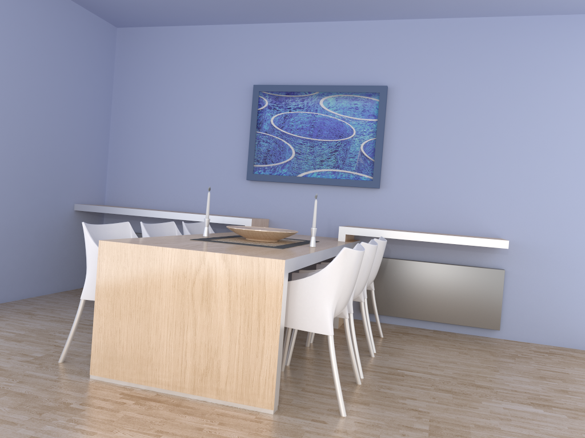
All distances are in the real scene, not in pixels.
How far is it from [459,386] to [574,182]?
84.8 inches

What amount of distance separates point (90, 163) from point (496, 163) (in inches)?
150

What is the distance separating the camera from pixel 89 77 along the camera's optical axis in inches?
194

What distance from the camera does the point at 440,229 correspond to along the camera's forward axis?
14.4ft

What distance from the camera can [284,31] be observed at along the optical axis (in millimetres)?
4771

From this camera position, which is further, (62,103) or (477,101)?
(62,103)

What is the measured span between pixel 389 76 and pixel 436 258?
1.66 metres

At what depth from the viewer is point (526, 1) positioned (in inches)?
154

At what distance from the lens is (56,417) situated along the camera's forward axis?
7.00ft

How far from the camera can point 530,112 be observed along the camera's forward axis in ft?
13.7

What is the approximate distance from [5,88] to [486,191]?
400cm

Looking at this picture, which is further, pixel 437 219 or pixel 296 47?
pixel 296 47

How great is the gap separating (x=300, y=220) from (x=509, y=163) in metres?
1.87

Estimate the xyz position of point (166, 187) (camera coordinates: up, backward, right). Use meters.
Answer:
(0.31, -5.12, -1.27)

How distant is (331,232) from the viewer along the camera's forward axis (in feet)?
15.2

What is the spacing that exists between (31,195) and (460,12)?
13.0 ft

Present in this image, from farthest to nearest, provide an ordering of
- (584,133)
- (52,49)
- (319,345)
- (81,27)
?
(81,27), (52,49), (584,133), (319,345)

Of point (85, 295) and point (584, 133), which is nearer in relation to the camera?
point (85, 295)

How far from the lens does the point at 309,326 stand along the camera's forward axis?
2.45 metres

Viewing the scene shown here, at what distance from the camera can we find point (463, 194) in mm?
4325

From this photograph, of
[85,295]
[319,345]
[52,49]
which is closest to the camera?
[85,295]

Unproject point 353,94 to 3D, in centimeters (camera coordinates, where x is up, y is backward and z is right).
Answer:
(111, -452, 54)

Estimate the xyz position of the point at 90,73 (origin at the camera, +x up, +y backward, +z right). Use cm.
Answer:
(142, -494, -197)
